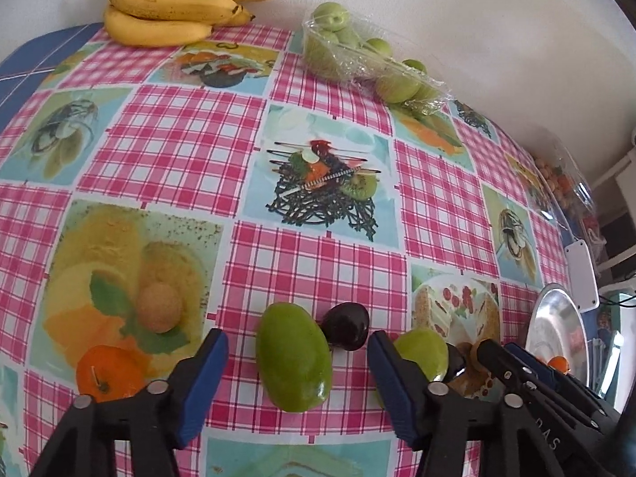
the green fruit located at 294,358 ↔ the orange located at 107,372 distance (millimeters): 86
the green fruit located at 294,358 breadth (millimeters): 35
the orange located at 107,372 distance to camera (millimeters): 94
